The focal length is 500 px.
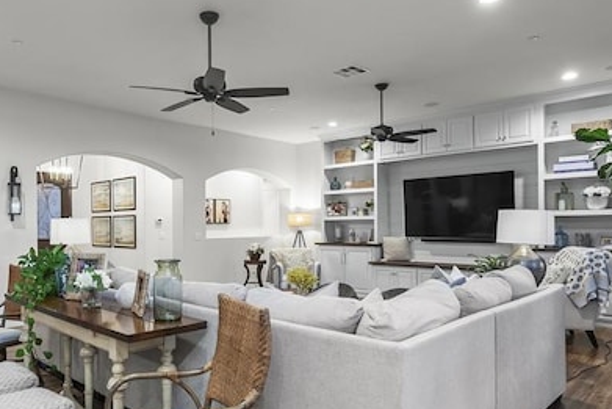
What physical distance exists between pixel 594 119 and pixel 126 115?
5810mm

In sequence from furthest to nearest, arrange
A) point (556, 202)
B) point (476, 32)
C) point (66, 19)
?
point (556, 202)
point (476, 32)
point (66, 19)

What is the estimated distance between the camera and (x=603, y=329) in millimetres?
5996

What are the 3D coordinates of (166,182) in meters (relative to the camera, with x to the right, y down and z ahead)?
(-2.25, -0.35, 7.85)

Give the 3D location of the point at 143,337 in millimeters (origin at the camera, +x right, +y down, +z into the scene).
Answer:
(-719, 587, 2098)

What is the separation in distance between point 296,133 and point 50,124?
155 inches

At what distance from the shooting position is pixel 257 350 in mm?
1779

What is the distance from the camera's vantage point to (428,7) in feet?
12.8

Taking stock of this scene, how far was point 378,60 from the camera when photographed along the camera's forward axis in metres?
5.02

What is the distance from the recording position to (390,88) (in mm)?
6017

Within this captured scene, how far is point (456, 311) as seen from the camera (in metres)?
2.29

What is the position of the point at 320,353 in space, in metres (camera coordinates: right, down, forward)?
(0.05, 0.59, 1.95)

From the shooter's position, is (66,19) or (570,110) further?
(570,110)

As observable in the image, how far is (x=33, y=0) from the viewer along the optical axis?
340 cm

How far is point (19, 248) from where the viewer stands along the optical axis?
17.7 ft

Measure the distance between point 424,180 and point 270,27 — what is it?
422cm

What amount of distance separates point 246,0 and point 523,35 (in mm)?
2407

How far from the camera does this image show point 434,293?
235 centimetres

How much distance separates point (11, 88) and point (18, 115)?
0.96 ft

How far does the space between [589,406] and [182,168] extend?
223 inches

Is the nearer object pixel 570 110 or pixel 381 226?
pixel 570 110

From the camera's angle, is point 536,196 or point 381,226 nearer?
point 536,196

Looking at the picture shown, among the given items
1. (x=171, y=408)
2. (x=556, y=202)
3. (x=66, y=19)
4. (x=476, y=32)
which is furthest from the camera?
(x=556, y=202)
